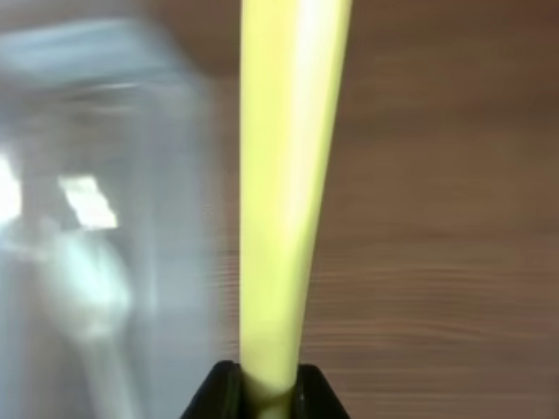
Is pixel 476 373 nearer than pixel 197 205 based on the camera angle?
Yes

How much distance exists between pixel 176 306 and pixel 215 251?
0.124 ft

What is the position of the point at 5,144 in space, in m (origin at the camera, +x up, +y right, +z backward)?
(0.041, -0.172, -0.327)

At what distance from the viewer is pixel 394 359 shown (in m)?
0.261

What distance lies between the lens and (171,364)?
288 millimetres

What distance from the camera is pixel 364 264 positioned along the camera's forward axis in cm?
26.8

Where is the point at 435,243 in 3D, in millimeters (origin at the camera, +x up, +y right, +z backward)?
(-16, 75, -259)

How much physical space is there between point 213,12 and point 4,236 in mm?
187

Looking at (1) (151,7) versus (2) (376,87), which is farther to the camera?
(1) (151,7)

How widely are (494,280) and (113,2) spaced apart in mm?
263

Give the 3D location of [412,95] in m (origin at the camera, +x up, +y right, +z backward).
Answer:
(0.057, 0.066, -0.267)

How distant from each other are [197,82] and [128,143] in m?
0.053

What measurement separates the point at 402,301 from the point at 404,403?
48 millimetres

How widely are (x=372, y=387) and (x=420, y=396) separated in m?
0.022

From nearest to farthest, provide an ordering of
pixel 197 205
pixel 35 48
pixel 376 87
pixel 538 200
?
1. pixel 538 200
2. pixel 376 87
3. pixel 197 205
4. pixel 35 48

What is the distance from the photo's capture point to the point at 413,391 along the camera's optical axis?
25.8 centimetres

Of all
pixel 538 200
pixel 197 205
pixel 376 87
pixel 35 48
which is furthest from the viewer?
pixel 35 48

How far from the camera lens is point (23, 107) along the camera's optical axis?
0.325 meters

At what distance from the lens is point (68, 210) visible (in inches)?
12.30

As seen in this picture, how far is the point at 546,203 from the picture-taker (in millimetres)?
248

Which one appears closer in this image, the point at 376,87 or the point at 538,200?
the point at 538,200

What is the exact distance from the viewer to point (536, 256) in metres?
0.248

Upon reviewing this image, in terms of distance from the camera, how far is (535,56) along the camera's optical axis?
9.95 inches
